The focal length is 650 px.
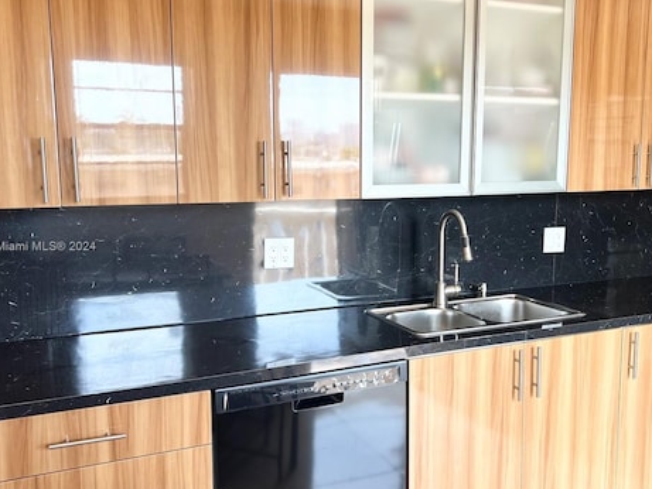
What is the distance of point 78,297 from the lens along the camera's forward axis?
215 cm

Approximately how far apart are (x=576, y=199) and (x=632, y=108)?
19.0 inches

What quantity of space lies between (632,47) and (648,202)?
85 centimetres

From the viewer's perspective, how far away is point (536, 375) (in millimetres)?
2163

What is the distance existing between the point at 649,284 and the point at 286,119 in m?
1.90

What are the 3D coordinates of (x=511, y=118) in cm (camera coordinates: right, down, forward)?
(70, -48, 240)

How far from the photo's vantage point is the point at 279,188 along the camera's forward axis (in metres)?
2.06

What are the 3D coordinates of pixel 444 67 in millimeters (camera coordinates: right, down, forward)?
(423, -630, 2271)

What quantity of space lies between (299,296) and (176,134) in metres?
0.79

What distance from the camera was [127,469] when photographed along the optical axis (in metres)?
1.67

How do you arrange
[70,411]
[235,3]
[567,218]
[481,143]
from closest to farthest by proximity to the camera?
[70,411]
[235,3]
[481,143]
[567,218]

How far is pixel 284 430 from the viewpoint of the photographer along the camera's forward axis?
181 cm

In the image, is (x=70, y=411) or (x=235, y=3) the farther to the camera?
(x=235, y=3)

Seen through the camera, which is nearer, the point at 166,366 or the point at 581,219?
the point at 166,366

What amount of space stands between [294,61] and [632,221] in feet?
6.23

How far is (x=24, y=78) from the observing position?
177 cm

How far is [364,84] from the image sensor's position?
2.12 meters

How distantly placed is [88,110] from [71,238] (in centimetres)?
48

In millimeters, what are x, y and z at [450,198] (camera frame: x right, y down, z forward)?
(514, -190, 2633)

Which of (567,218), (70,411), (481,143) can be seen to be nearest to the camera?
(70,411)

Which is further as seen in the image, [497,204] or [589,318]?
[497,204]

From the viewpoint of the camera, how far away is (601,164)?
253 centimetres

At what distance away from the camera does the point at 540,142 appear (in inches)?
96.9
